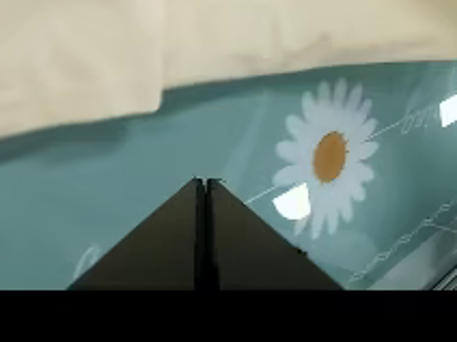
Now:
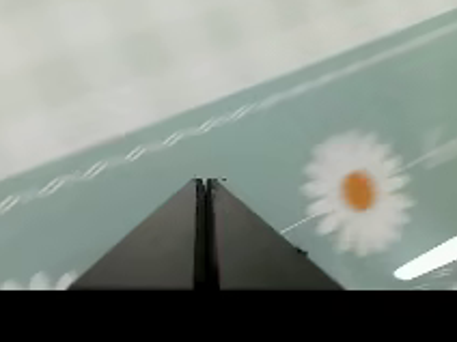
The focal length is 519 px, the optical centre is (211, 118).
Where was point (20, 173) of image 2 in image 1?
out of view
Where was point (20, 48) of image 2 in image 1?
out of view
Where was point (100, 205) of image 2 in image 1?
[23, 137]
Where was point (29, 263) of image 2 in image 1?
out of view
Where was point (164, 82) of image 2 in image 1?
out of view
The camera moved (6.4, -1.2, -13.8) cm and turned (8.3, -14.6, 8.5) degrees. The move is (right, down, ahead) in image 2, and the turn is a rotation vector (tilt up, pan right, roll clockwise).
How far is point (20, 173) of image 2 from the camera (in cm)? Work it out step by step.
Match in image 1: out of view, so can't triangulate
Depth ≈ 37.1 cm
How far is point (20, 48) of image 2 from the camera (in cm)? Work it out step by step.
Match in image 1: out of view, so can't triangulate
Depth ≈ 37.7 cm
